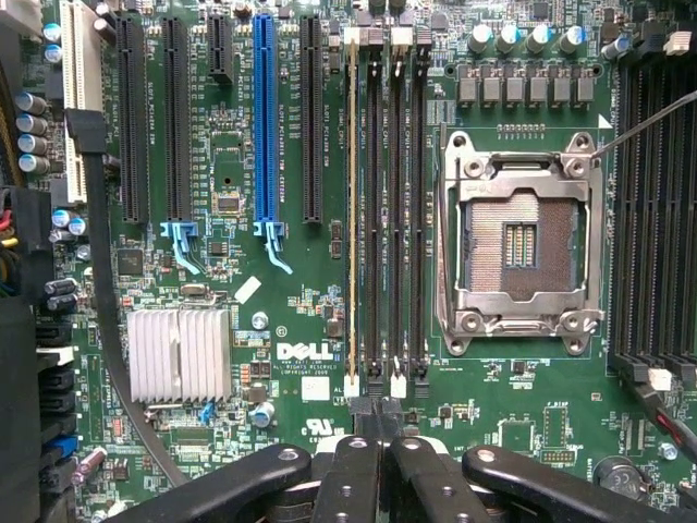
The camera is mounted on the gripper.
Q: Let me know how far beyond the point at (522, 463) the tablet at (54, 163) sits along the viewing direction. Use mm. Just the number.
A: not visible
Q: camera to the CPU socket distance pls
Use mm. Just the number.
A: 197
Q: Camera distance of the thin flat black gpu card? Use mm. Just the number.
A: not visible
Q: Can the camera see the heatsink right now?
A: yes
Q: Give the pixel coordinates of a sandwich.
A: no sandwich visible
